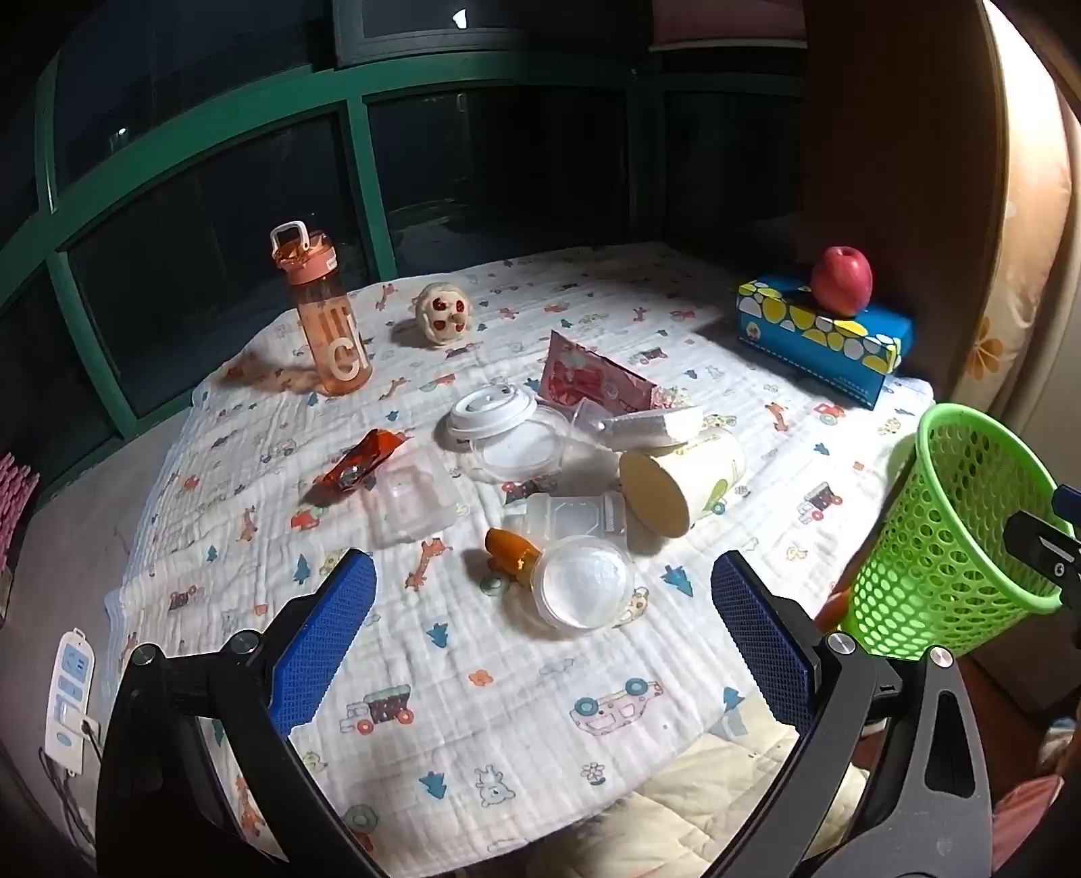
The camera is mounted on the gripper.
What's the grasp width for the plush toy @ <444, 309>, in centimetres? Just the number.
7.6
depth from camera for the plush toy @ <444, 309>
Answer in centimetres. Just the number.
54.3
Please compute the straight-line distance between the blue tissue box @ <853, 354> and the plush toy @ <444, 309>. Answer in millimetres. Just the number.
522
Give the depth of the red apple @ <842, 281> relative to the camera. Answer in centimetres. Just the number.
35.7
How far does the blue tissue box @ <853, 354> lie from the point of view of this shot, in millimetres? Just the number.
369
